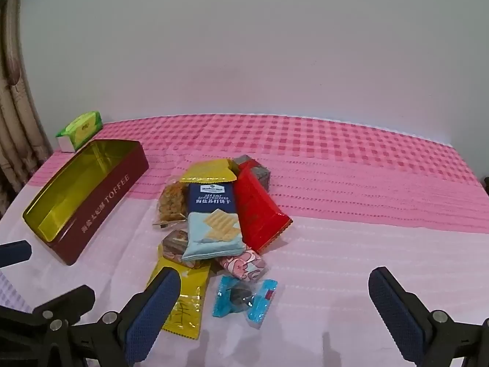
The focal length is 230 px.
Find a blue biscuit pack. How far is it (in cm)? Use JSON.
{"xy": [213, 220], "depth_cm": 22.4}
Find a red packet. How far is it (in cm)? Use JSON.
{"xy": [262, 221], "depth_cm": 23.9}
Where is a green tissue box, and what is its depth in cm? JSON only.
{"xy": [87, 124], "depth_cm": 44.8}
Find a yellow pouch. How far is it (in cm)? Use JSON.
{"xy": [184, 319], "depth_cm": 18.2}
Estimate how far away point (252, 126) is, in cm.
46.1
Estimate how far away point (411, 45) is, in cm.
32.9
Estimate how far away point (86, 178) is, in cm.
34.3
